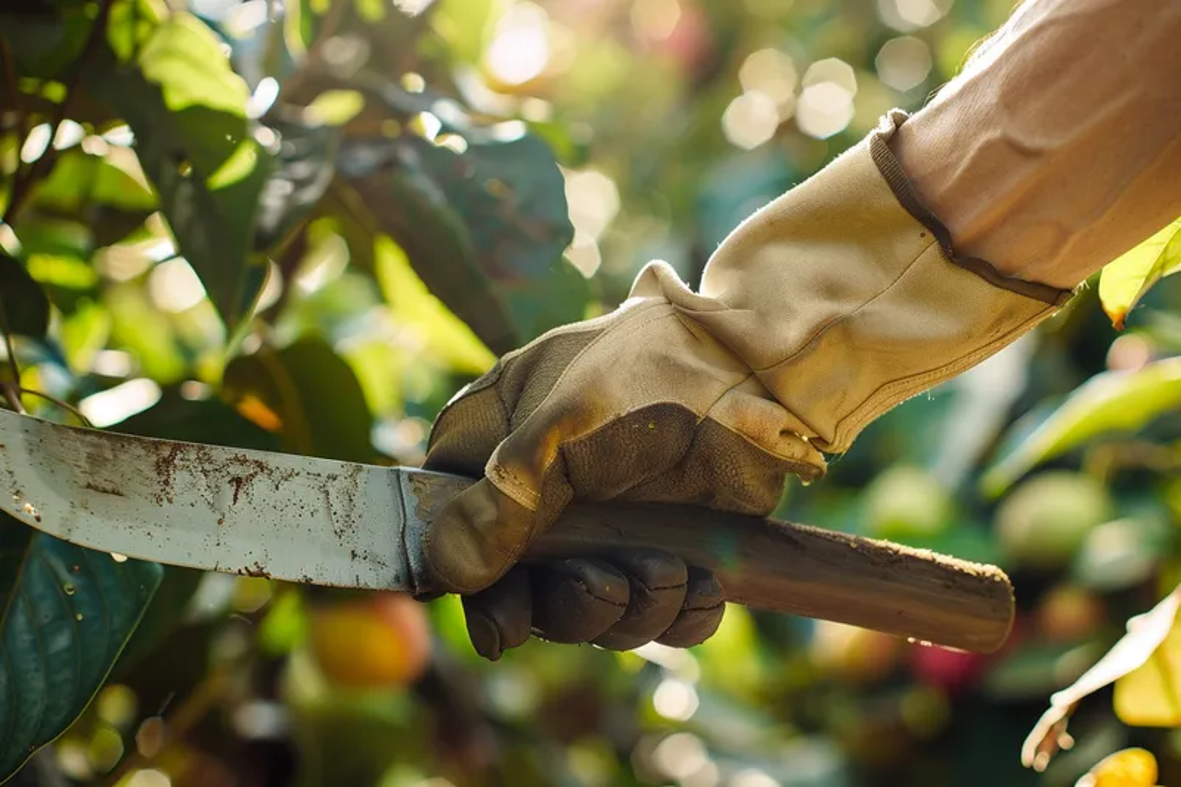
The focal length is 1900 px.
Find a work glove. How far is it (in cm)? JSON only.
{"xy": [709, 399], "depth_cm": 72.0}
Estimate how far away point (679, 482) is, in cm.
73.9
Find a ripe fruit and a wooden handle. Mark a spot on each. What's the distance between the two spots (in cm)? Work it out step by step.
Ripe fruit: pixel (371, 641), depth: about 118.3 cm
Wooden handle: pixel (805, 570), depth: about 75.4 cm
Difference across the image: about 23.7 cm
Depth difference = 118.3 - 75.4 = 42.9 cm
Distance = sqrt(difference across the image^2 + depth difference^2) = sqrt(23.7^2 + 42.9^2) = 49.0 cm
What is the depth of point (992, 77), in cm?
70.2
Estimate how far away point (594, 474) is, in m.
0.711
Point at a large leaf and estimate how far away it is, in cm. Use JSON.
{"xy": [195, 152], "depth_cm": 82.1}
